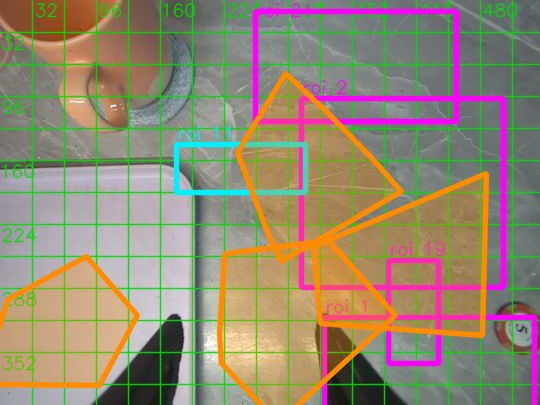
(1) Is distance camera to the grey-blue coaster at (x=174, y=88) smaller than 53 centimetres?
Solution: yes
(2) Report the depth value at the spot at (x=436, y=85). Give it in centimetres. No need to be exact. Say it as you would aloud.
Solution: twenty-four centimetres
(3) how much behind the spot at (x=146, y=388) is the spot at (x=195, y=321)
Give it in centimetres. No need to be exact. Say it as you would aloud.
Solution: fifteen centimetres
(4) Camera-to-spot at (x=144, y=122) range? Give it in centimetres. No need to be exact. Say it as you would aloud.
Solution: twenty-one centimetres
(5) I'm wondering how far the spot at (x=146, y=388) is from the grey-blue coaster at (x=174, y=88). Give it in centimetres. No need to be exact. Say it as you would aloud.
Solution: twenty-three centimetres
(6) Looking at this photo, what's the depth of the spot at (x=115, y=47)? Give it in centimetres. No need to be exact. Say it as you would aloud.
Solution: fourteen centimetres
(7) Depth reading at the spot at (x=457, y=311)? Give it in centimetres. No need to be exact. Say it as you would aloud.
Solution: twenty-two centimetres
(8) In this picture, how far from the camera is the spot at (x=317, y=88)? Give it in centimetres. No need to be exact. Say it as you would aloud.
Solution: twenty-three centimetres
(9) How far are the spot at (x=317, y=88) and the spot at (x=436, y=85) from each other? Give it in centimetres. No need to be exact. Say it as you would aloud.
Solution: twelve centimetres
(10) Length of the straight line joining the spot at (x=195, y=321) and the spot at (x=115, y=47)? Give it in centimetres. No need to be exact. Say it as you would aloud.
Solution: twenty-one centimetres
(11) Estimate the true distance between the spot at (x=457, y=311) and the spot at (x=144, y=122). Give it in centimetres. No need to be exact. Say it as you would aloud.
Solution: thirty-four centimetres
